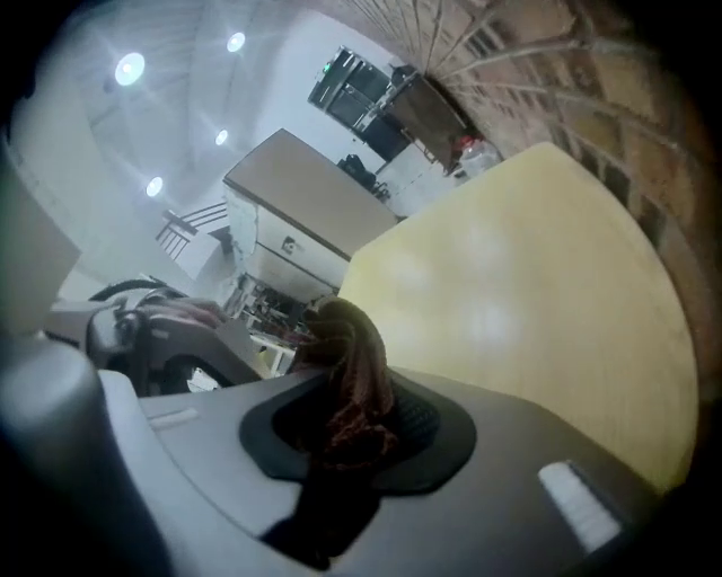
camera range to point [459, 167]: 132.5 centimeters.
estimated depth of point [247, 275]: 359.2 centimeters.
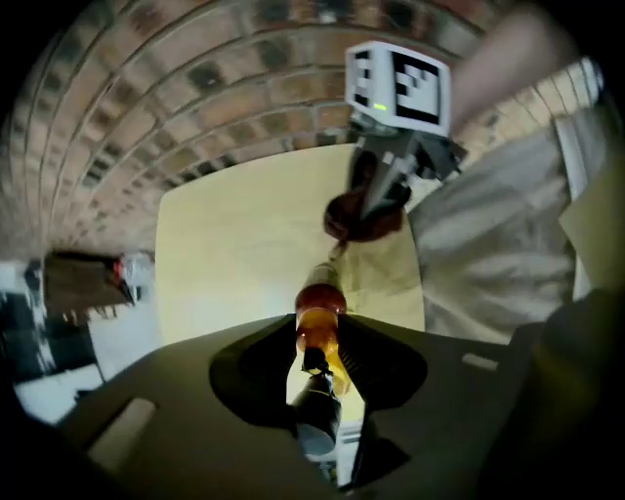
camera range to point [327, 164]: 28.2 centimeters.
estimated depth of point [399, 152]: 11.0 centimeters.
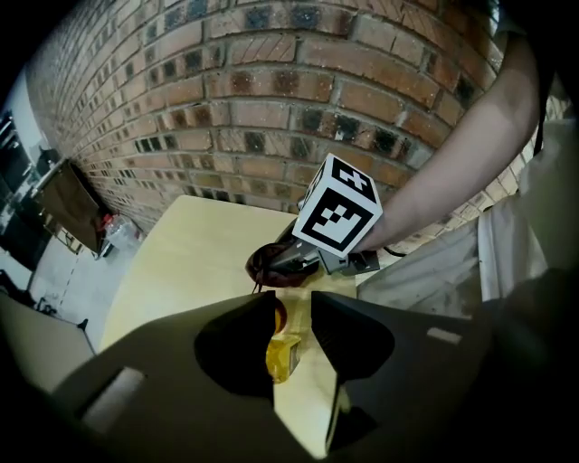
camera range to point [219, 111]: 21.0 centimeters.
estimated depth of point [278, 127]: 22.9 centimeters.
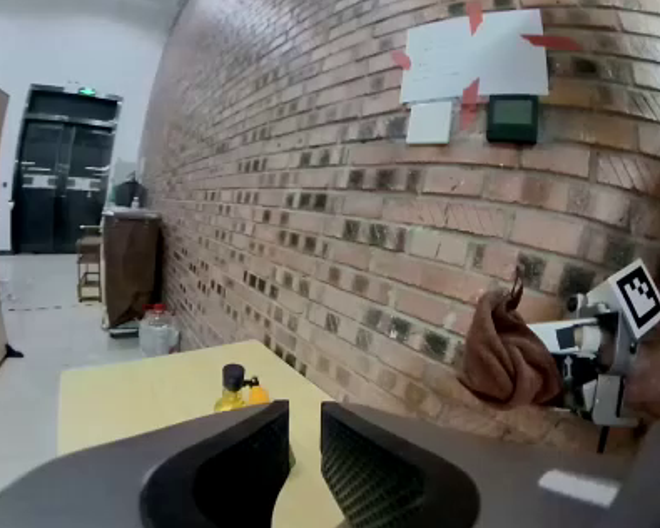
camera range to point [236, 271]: 97.9 centimeters.
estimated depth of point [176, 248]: 161.9 centimeters.
